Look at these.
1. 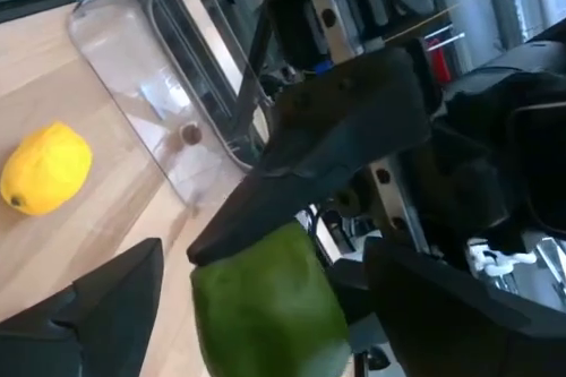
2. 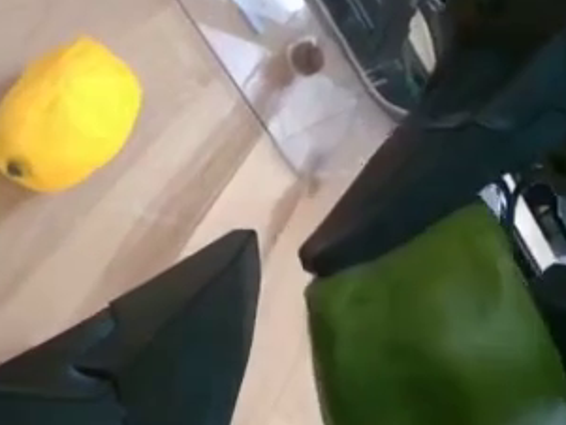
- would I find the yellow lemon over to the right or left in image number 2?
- left
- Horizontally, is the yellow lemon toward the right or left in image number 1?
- left
